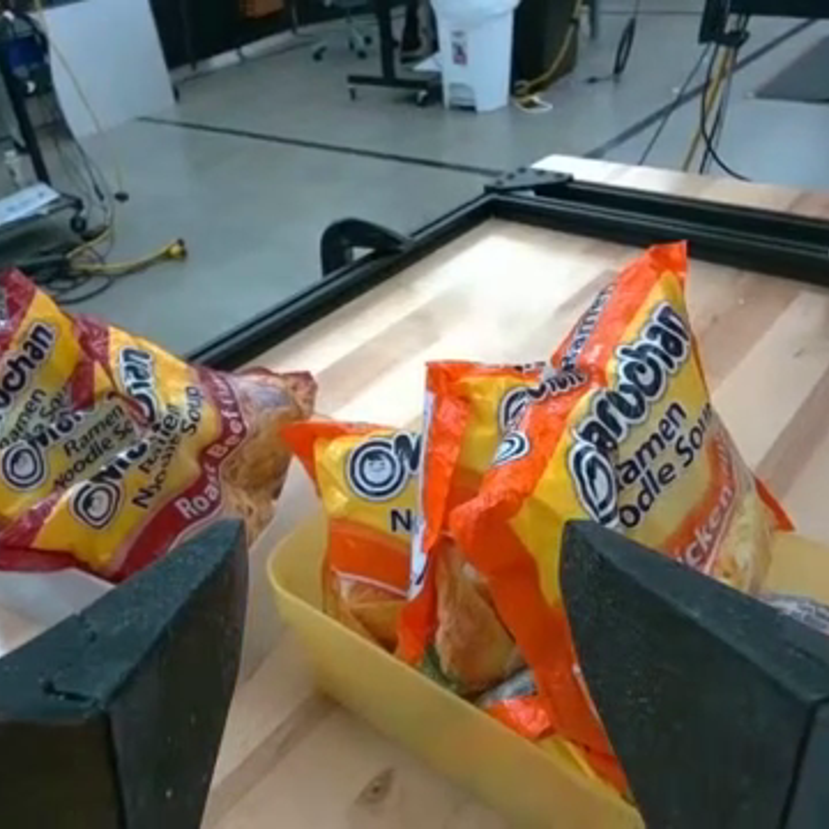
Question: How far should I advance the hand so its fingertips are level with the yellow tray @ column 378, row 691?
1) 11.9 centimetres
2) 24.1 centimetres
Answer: 1)

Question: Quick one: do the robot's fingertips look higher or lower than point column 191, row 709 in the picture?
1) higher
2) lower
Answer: 1)

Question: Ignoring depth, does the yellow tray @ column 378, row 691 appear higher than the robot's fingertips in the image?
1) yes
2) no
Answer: 2)

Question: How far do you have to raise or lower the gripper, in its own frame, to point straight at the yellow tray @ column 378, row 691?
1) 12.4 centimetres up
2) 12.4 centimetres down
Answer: 2)

